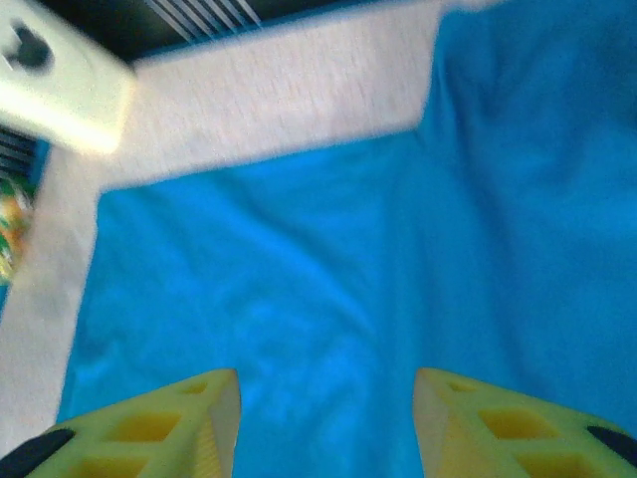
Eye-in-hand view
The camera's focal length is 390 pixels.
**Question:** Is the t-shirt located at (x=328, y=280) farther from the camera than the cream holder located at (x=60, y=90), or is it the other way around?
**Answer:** the cream holder

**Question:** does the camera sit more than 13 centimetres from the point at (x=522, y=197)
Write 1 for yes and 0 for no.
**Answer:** 1

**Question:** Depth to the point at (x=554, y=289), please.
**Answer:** 22.7 centimetres

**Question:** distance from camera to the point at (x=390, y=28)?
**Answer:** 32.9 centimetres

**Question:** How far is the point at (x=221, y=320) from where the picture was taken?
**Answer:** 35.0 centimetres

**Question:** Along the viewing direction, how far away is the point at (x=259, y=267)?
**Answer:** 34.0 centimetres

